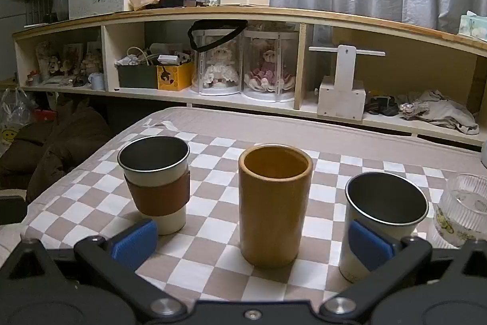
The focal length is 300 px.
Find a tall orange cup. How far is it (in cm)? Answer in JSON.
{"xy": [274, 203], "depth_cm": 26.8}
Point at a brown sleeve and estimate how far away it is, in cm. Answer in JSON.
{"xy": [157, 184], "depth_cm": 30.5}
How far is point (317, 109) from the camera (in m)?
0.856
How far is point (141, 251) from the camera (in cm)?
11.0
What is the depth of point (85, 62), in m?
1.122
